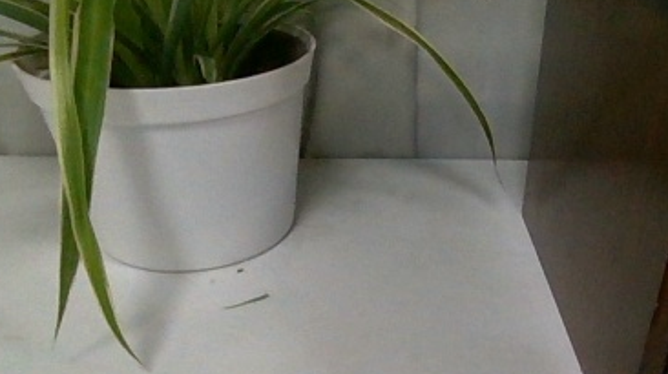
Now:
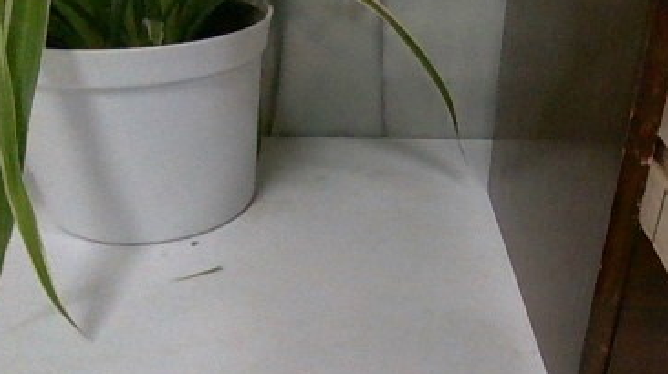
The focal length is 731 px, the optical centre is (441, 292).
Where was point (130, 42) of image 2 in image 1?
[180, 77]
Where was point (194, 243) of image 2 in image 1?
[240, 270]
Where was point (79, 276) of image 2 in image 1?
[132, 305]
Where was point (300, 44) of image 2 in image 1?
[336, 70]
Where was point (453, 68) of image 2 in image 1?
[486, 91]
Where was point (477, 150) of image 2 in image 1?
[509, 171]
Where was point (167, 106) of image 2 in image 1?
[218, 140]
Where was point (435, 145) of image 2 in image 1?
[467, 166]
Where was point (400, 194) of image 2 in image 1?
[436, 217]
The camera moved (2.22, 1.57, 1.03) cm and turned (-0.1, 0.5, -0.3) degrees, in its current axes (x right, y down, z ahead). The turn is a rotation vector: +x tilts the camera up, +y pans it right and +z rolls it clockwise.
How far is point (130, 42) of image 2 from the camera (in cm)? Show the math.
Same point in image 1: (180, 77)
Lens distortion: small
Without the rotation = (180, 77) rotated by (0.1, -0.5, 0.3) degrees = (174, 74)
Disparity in x = 174 - 130 = 44 px
Pixels from centre = 174 - 441 = -267 px
Depth = (focal length × move right - pixels from centre × move ahead) / disparity = (731 × 2.22 - (-267) × 1.03) / 44 = (1622.82 - (-275.01)) / 44 = 1897.83 / 44 = 43.1 cm
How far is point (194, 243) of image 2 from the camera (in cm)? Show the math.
Same point in image 1: (240, 270)
Lens distortion: small
Without the rotation = (240, 270) rotated by (0.1, -0.5, 0.3) degrees = (233, 268)
Disparity in x = 233 - 194 = 39 px
Pixels from centre = 233 - 441 = -208 px
Depth = (focal length × move right - pixels from centre × move ahead) / disparity = (731 × 2.22 - (-208) × 1.03) / 39 = (1622.82 - (-214.24)) / 39 = 1837.06 / 39 = 47.1 cm
